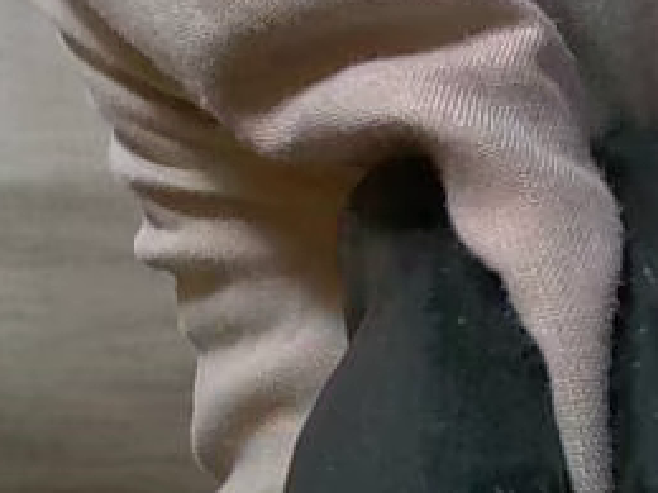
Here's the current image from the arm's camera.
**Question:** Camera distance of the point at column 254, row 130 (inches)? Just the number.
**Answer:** 3.5

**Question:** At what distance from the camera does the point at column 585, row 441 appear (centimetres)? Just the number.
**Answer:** 6.0

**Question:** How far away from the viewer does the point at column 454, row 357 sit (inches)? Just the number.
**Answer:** 2.5

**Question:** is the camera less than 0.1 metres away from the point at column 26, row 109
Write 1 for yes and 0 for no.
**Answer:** 0

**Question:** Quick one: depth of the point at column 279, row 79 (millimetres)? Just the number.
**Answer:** 83

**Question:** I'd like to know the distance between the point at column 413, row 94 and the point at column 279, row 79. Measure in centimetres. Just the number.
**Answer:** 1.3

